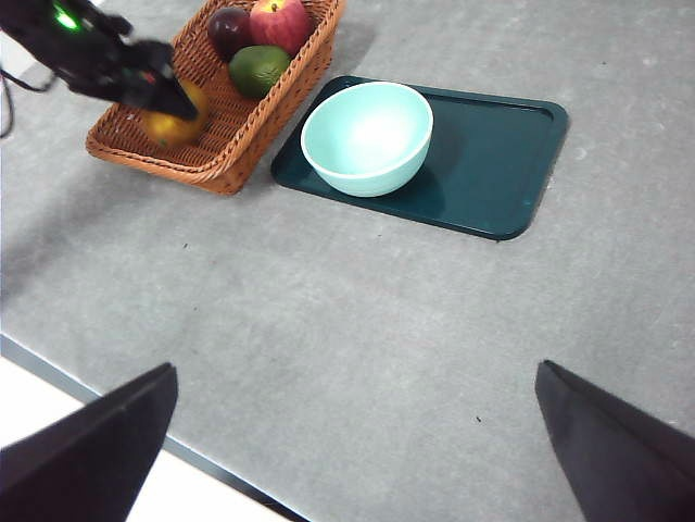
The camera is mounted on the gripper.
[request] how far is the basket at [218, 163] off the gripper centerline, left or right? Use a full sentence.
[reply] The lateral shift required before the jaws line up with the basket at [218, 163] is 12.7 cm to the left.
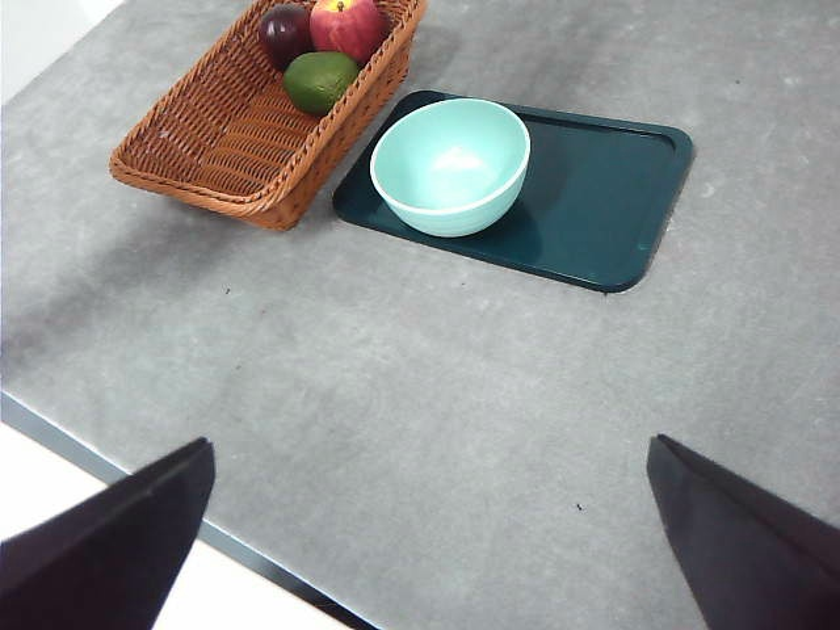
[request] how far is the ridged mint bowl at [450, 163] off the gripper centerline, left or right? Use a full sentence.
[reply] The lateral shift required before the jaws line up with the ridged mint bowl at [450, 163] is 1.7 cm to the right.
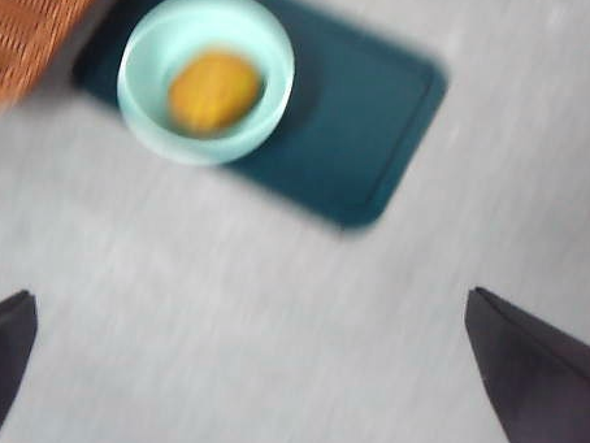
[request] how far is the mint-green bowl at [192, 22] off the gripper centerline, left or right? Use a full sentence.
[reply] The lateral shift required before the jaws line up with the mint-green bowl at [192, 22] is 4.3 cm to the left.
